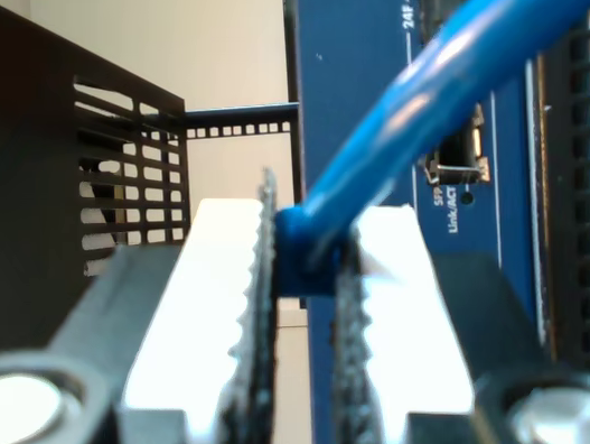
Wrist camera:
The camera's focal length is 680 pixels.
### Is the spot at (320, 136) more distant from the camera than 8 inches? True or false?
false

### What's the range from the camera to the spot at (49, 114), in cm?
approx. 35.6 centimetres

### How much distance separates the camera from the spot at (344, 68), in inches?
approx. 5.7 inches

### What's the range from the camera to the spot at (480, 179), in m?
approx. 0.139 metres

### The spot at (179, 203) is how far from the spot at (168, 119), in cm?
approx. 6.9 centimetres

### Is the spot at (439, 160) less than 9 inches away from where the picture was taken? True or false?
true

